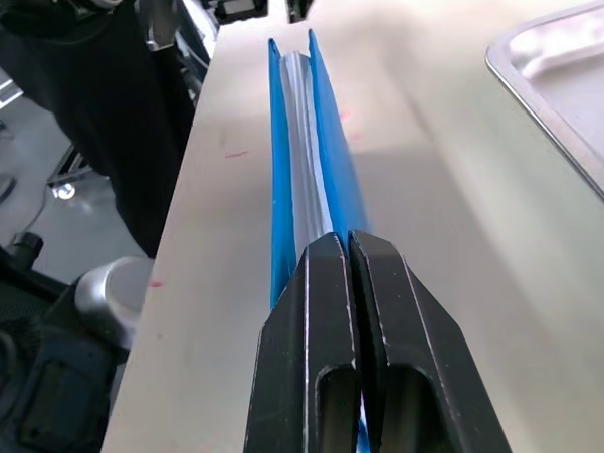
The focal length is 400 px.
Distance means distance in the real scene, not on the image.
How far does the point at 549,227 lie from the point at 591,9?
0.148m

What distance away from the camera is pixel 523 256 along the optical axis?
0.570 feet

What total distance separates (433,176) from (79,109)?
2.560 feet

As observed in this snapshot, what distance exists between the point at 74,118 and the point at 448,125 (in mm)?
782

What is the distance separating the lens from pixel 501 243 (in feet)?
0.595

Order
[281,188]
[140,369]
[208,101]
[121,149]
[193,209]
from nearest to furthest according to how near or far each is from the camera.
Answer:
1. [281,188]
2. [140,369]
3. [193,209]
4. [208,101]
5. [121,149]

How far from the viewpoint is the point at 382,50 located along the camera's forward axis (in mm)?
335

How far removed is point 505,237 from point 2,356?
33.2 cm

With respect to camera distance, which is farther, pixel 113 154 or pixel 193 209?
pixel 113 154

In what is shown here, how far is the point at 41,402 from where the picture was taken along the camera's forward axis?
280 millimetres

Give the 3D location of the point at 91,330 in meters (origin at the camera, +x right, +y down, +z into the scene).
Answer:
(-0.193, 0.096, 0.363)

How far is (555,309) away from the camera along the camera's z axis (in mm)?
154

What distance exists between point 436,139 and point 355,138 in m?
0.053

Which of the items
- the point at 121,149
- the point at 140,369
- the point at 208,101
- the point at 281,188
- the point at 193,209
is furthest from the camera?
the point at 121,149

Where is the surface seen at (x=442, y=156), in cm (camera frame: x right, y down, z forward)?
(8.3, -4.2, 23.2)

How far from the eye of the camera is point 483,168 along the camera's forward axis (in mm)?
216

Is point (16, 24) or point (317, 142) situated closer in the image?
point (317, 142)

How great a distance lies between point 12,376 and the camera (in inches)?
10.83

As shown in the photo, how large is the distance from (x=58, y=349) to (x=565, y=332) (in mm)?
338

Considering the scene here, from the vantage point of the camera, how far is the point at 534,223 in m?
0.183

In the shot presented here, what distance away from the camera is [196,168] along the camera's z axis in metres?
0.291

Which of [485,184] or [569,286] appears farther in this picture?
[485,184]

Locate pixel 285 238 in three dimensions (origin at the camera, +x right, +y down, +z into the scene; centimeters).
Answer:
(-0.5, 0.3, 11.7)
